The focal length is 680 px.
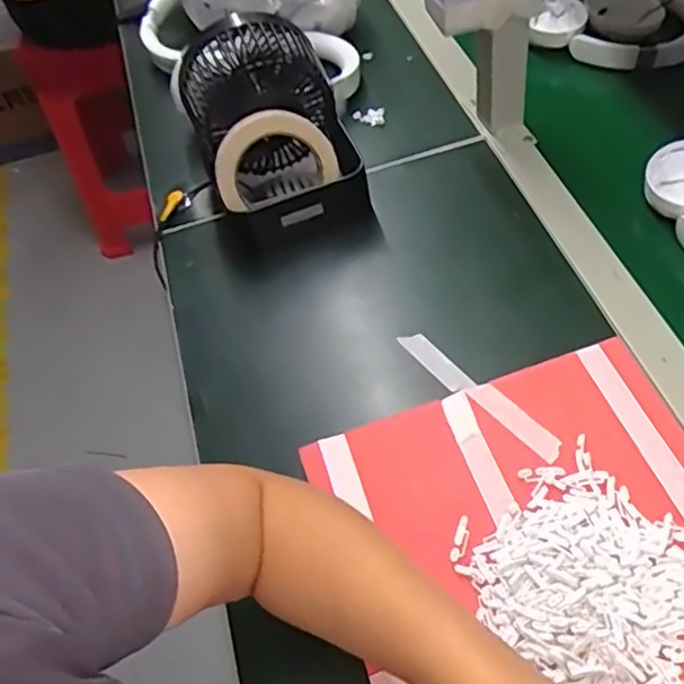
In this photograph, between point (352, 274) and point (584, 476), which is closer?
point (584, 476)

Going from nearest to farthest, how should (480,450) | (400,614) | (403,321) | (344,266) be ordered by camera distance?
(400,614), (480,450), (403,321), (344,266)

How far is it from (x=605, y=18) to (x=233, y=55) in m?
0.466

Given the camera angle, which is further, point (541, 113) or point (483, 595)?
point (541, 113)

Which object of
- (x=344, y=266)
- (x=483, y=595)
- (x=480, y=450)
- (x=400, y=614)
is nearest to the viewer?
(x=400, y=614)

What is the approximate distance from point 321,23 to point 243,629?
2.185ft

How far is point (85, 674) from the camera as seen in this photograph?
24.3cm

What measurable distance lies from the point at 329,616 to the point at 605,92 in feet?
2.236

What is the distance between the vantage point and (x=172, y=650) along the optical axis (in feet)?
1.990

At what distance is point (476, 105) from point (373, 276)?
236 mm

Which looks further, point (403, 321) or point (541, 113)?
point (541, 113)

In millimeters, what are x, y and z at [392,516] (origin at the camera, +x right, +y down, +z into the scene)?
(36, 123, 475)

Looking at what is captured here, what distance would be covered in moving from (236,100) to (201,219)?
0.397ft

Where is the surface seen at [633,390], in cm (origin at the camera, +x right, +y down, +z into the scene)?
(22.2, 3.7, 50.0)

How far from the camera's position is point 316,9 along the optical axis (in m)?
0.793

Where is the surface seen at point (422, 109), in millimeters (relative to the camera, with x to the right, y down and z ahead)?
(87, -250, 742)

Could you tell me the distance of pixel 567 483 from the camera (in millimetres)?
458

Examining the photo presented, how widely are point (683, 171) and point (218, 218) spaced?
447mm

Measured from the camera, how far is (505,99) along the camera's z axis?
26.59 inches

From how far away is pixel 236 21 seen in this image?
1.921 feet

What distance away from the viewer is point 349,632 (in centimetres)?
34.6

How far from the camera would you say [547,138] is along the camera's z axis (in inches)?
31.89

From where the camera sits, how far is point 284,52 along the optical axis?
61.7 cm
